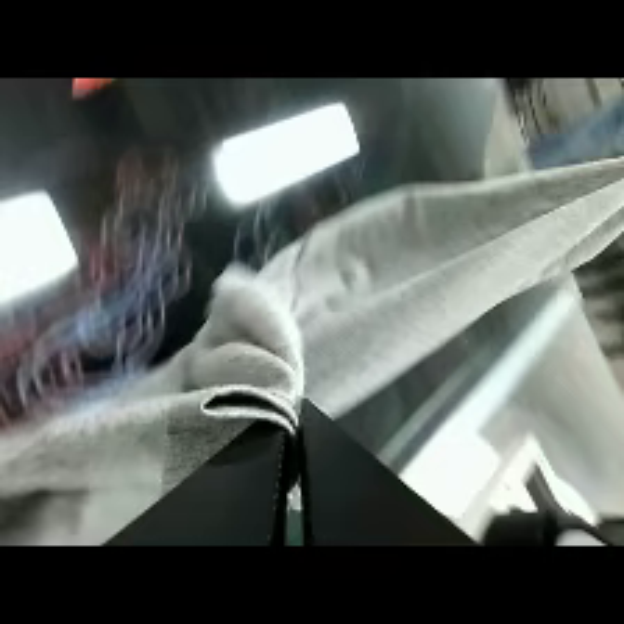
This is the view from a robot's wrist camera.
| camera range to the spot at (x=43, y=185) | 484 mm. |
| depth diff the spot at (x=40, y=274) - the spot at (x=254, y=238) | -150 mm. |
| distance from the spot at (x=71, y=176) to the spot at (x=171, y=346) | 152 mm. |
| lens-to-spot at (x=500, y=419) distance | 872 mm. |
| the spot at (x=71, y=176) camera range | 500 mm. |
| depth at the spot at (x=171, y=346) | 545 mm. |
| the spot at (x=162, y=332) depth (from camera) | 542 mm. |
